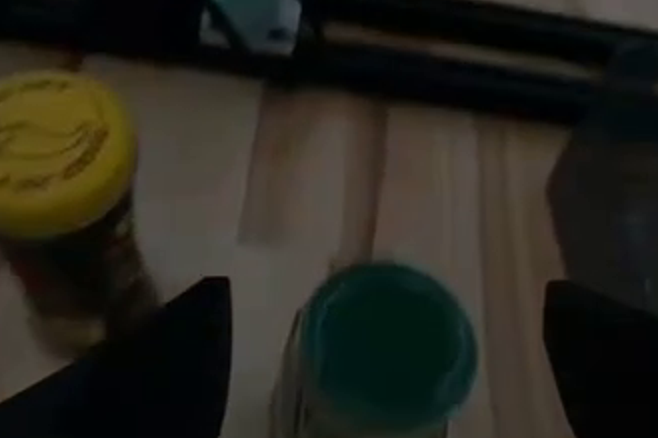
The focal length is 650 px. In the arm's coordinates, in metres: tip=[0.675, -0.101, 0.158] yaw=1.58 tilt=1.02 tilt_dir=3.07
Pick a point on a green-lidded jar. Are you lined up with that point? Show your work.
Green-lidded jar: at (381, 353)
Where the gripper would land, going straight down: (348, 407)
Offset right in the picture ≈ 0.008 m
Offset up in the picture ≈ 0.013 m
Picture right, in the arm's axes = (cos(yaw), sin(yaw)) = (cos(1.58), sin(1.58)) = (-0.009, 1.000)
Picture up, in the arm's axes = (-sin(yaw), cos(yaw)) = (-1.000, -0.009)
Move = offset right * picture right + offset up * picture up = 0.008 * (-0.009, 1.000) + 0.013 * (-1.000, -0.009) = (-0.013, 0.008) m
Goal = tip + move = (0.675, -0.101) + (-0.013, 0.008) = (0.662, -0.093) m
Length of the move = sqrt((-0.013)^2 + 0.008^2) = 0.015 m
Lined up (within 0.02 m)? 0.015 < 0.02, so yes
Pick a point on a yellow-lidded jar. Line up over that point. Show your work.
Yellow-lidded jar: at (53, 175)
Where the gripper would land, going straight down: (348, 407)
Offset right in the picture ≈ -0.079 m
Offset up in the picture ≈ 0.054 m
Picture right, in the arm's axes = (cos(yaw), sin(yaw)) = (cos(1.58), sin(1.58)) = (-0.009, 1.000)
Picture up, in the arm's axes = (-sin(yaw), cos(yaw)) = (-1.000, -0.009)
Move = offset right * picture right + offset up * picture up = -0.079 * (-0.009, 1.000) + 0.054 * (-1.000, -0.009) = (-0.053, -0.079) m
Goal = tip + move = (0.675, -0.101) + (-0.053, -0.079) = (0.622, -0.180) m
Length of the move = sqrt((-0.053)^2 + (-0.079)^2) = 0.095 m
Lined up before the move (within 0.02 m)? 0.095 >= 0.02, so no
